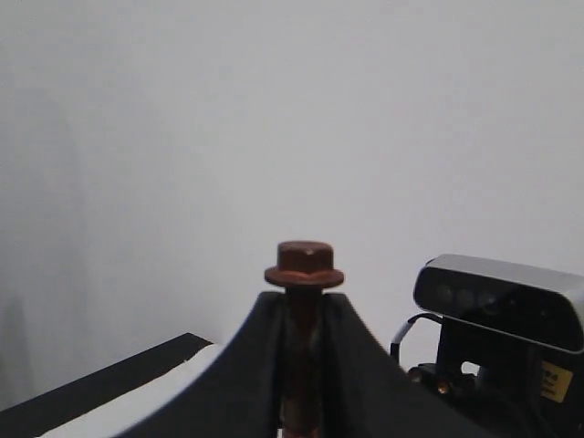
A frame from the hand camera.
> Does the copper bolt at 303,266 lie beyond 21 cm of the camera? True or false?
False
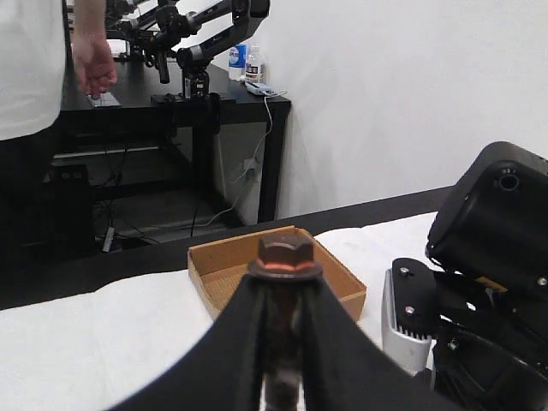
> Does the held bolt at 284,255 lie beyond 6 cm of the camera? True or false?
True
